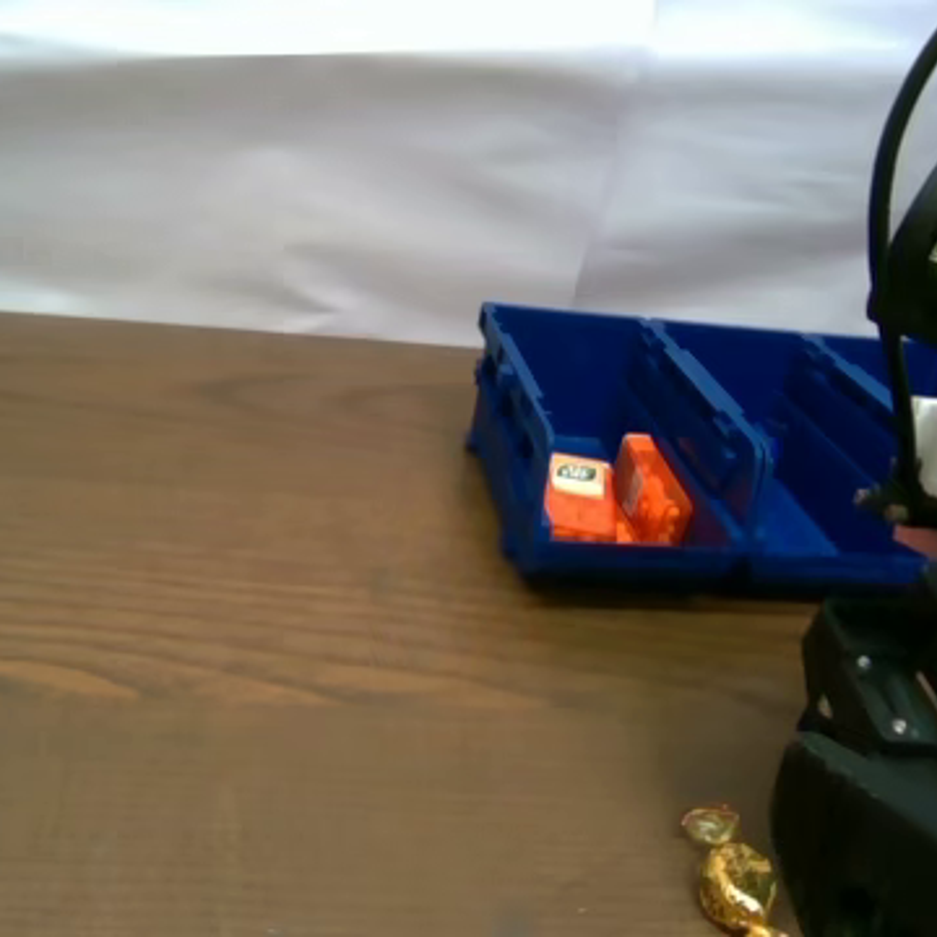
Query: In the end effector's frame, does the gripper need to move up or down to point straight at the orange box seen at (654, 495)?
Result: down
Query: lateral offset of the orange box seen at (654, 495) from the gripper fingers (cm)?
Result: 12.4 cm to the right
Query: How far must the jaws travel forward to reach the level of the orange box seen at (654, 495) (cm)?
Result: 28.4 cm
